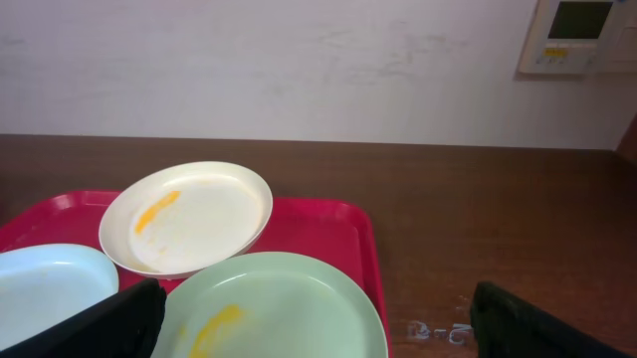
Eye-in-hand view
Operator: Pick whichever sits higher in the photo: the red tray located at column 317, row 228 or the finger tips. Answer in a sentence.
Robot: In the photo, the red tray located at column 317, row 228 appears higher than the finger tips.
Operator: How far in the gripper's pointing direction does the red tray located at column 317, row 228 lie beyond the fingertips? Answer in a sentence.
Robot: Along where the gripper points, the separation between its tips and the red tray is 26.0 centimeters.
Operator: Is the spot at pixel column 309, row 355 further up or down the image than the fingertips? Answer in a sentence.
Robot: In the image, the spot at pixel column 309, row 355 appears further down.
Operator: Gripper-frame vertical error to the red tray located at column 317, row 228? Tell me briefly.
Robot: Move the gripper 14.8 centimeters down.
